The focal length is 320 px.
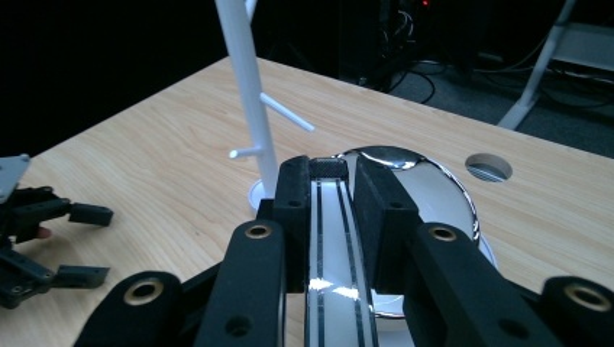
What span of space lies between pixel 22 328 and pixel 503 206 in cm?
47.6

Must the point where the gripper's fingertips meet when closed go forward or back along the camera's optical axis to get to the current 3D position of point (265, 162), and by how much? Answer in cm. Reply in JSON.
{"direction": "forward", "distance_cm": 19.7}

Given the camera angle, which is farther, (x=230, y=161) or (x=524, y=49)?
(x=524, y=49)

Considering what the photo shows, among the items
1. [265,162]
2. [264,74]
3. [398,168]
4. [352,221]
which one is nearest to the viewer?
[352,221]

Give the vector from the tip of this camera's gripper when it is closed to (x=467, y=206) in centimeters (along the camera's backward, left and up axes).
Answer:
(-9.5, -9.7, -1.5)

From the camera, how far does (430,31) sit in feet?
5.602

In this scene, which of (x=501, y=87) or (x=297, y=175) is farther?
(x=501, y=87)

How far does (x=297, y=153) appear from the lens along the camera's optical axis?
41.9 cm

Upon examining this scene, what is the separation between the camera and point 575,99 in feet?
4.892

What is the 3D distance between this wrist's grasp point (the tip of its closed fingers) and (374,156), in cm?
12.0

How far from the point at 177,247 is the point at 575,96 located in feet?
6.248

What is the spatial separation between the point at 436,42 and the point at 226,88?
5.018ft

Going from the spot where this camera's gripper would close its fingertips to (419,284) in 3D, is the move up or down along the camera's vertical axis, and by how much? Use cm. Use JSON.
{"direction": "down", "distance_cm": 1.9}

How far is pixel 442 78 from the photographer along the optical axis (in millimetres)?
1714

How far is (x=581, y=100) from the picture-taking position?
4.838 ft

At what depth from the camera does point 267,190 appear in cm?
33.9

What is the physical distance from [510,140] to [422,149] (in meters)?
0.110

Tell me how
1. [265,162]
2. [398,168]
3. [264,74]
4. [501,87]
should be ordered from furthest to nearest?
[501,87] → [264,74] → [265,162] → [398,168]

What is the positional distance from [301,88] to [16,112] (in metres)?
0.663

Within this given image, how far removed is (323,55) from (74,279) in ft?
5.005

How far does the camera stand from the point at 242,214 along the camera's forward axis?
353 mm

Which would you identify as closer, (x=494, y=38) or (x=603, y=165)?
(x=603, y=165)

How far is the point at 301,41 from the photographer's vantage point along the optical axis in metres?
1.501

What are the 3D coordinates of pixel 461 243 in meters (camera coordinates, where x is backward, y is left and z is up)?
(-0.068, -0.034, -0.015)

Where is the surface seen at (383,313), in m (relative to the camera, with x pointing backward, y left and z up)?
(-0.191, -0.047, -0.085)

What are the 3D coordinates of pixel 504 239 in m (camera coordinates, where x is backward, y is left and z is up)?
(-0.295, -0.187, -0.063)

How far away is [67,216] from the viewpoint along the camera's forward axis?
1.256 ft
